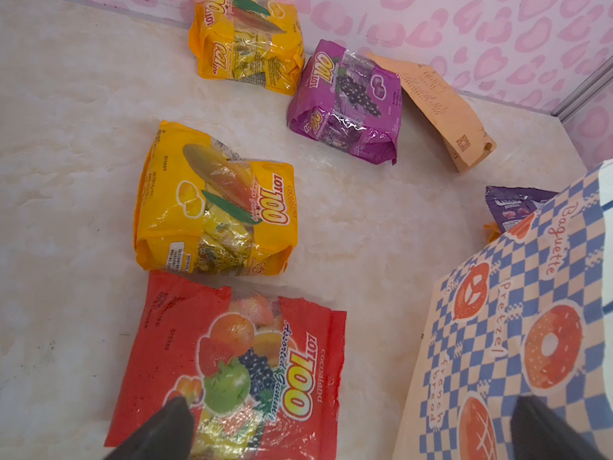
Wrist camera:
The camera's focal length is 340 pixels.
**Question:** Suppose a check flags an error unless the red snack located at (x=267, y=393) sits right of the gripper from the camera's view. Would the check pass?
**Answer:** no

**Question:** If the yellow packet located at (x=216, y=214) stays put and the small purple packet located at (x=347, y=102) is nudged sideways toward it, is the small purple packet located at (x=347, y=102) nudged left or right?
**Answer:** left

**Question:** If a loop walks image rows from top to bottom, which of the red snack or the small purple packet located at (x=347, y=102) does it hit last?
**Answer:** the red snack

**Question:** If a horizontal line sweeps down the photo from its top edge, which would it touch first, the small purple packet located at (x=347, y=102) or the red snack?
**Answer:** the small purple packet

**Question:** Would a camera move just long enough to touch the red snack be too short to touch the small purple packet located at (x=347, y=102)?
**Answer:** yes

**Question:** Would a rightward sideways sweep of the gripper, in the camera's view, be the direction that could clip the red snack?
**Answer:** no

